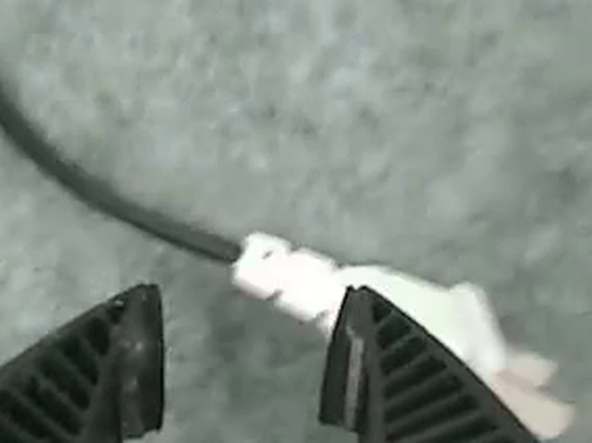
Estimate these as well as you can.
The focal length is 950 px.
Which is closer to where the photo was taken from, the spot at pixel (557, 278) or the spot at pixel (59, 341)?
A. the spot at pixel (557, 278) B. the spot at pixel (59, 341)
B. the spot at pixel (59, 341)
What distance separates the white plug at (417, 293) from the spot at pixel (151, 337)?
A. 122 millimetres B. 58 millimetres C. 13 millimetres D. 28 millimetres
B. 58 millimetres
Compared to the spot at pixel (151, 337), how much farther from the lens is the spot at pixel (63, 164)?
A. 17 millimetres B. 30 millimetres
B. 30 millimetres
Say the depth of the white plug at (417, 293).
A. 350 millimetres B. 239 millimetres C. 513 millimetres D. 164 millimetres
D. 164 millimetres
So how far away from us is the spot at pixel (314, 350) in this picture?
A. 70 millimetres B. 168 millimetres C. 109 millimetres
B. 168 millimetres
